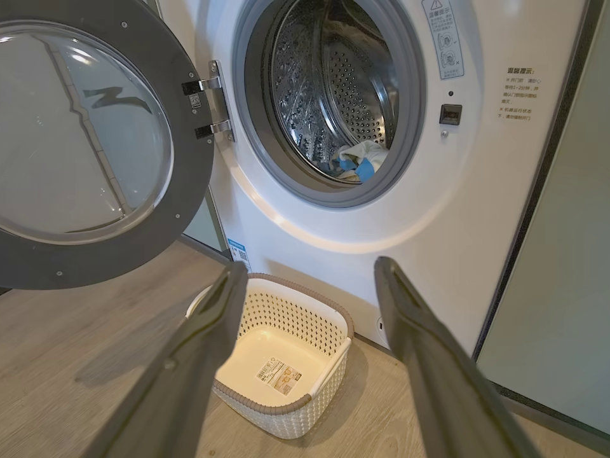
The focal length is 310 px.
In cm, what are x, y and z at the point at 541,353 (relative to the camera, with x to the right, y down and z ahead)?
(31.7, 16.8, 40.0)

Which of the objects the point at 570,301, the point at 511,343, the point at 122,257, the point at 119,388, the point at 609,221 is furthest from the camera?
the point at 119,388

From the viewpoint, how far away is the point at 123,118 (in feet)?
1.528

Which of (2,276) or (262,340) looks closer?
(2,276)

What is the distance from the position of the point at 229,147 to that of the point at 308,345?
43.8cm

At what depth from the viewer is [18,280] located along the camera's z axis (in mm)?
441

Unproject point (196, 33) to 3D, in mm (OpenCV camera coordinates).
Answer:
(-180, -321, 500)

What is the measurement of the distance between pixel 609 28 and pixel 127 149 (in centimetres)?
58.1

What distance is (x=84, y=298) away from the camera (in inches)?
35.83

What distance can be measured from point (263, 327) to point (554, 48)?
0.672 m

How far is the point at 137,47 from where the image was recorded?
0.433 m

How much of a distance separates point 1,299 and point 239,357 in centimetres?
88.3

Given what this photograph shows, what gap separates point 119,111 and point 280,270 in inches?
17.06

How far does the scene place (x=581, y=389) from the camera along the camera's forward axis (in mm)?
388

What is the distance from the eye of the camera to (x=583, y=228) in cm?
29.8

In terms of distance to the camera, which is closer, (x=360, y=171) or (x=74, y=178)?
(x=74, y=178)

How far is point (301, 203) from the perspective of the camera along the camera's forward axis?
575 millimetres

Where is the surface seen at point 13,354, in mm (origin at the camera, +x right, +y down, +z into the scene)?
(-744, 319, 760)

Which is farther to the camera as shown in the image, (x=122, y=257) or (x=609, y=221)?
(x=122, y=257)

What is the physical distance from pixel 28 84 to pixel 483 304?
662mm

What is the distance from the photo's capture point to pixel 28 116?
39.2 centimetres

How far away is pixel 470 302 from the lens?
0.428m

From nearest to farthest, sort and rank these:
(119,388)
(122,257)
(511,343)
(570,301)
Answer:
1. (570,301)
2. (511,343)
3. (122,257)
4. (119,388)
